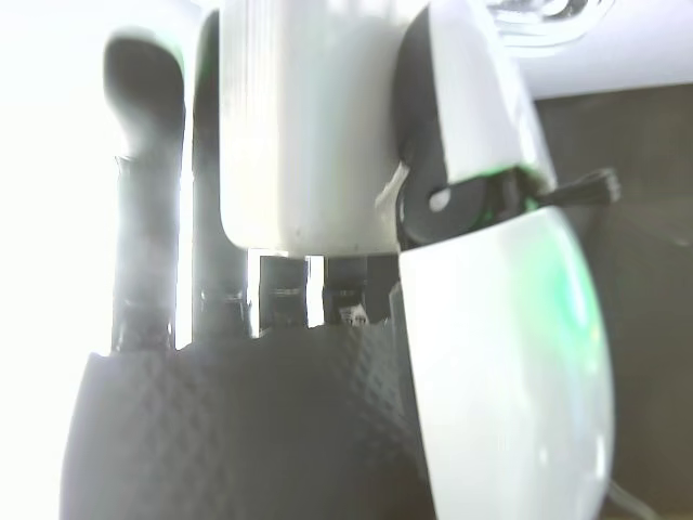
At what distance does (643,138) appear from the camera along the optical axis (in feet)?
1.843

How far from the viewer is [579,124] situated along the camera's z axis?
602 millimetres

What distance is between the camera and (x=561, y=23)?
0.836ft

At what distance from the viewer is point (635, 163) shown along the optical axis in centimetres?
57.0

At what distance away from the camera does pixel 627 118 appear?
22.30 inches

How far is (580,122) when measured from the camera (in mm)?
600

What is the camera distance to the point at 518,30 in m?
0.260
